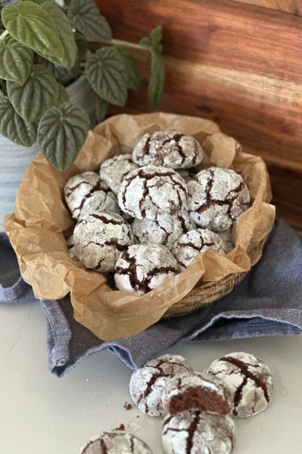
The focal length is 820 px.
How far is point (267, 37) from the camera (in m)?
0.653
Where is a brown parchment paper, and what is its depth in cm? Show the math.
Pixel: (57, 225)
Opposite edges: (19, 265), (267, 176)
Span in the image = sqrt((267 - 19)^2 + (265 - 176)^2) = 263 px
Real span: about 19.6 cm
Distance = focal length * real span / span in the image = 820 * 19.6 / 263 = 61.1 cm
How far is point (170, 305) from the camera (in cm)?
57.0
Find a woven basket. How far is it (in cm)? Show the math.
Pixel: (211, 289)
Opposite edges: (162, 318), (265, 240)
Span in the image = sqrt((265 - 162)^2 + (318 - 240)^2) = 129 px
Real span: about 9.2 cm
Distance = focal length * real span / span in the image = 820 * 9.2 / 129 = 58.5 cm
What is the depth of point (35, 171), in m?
0.649
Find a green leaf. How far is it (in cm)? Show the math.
Pixel: (63, 134)
Opposite edges: (54, 166), (72, 102)
Span in the image = sqrt((72 - 54)^2 + (166 - 102)^2) = 66 px
Real span: about 4.9 cm
Distance = focal length * real span / span in the image = 820 * 4.9 / 66 = 60.9 cm
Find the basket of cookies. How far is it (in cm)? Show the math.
Pixel: (143, 221)
Opposite edges: (19, 260), (267, 183)
Span in the image = sqrt((267 - 19)^2 + (260 - 183)^2) = 260 px
Real span: about 19.5 cm
Distance = focal length * real span / span in the image = 820 * 19.5 / 260 = 61.5 cm
